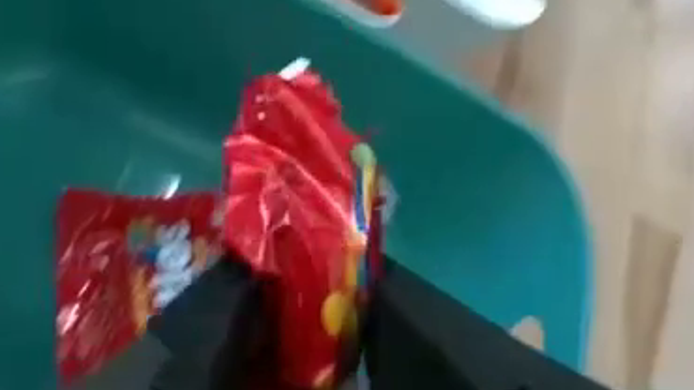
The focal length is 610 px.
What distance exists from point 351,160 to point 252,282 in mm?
25

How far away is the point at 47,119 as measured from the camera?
193mm

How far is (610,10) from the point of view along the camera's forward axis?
36.1cm

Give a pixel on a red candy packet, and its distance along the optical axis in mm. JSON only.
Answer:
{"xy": [297, 210], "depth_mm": 93}

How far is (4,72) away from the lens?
0.187 metres

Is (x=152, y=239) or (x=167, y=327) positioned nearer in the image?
(x=167, y=327)

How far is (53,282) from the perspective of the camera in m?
0.183

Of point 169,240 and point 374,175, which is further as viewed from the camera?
point 169,240

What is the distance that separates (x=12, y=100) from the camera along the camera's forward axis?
0.189 m

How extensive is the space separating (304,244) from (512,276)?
12.7 centimetres

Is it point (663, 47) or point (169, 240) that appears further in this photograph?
point (663, 47)

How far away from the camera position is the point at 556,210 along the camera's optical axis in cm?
19.6

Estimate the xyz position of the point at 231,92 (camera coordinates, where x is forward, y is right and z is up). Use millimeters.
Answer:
(199, -39, 34)

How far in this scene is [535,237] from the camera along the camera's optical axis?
200 mm

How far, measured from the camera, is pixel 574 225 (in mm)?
192

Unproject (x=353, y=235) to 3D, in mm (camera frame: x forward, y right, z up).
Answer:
(93, 1, -6)

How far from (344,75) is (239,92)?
0.037m

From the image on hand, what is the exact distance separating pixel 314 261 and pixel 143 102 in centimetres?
13.9
